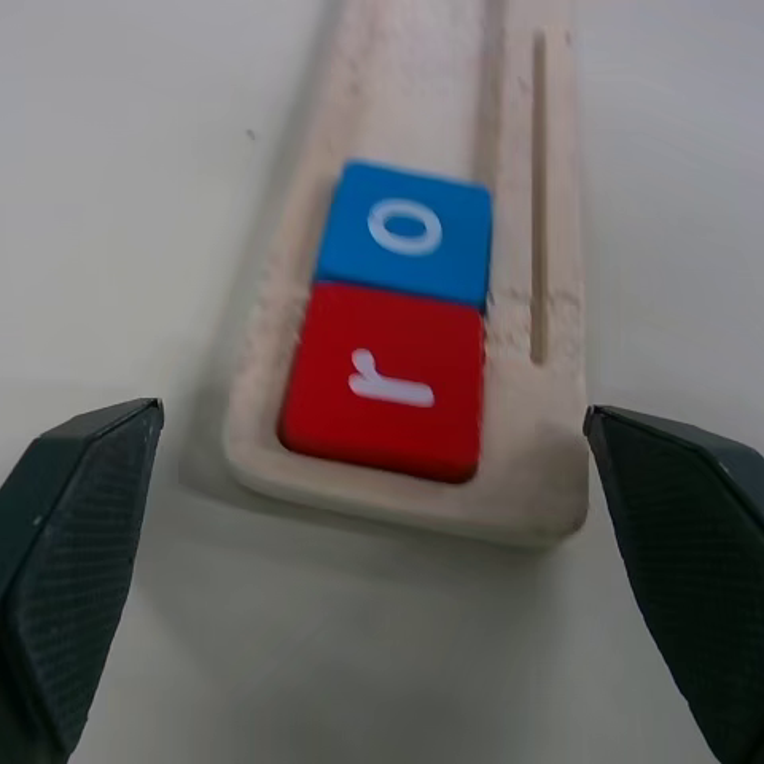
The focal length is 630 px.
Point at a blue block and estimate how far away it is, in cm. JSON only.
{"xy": [403, 231], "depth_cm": 11.0}
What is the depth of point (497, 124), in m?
0.14
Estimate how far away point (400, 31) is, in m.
0.17
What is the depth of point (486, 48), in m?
0.16
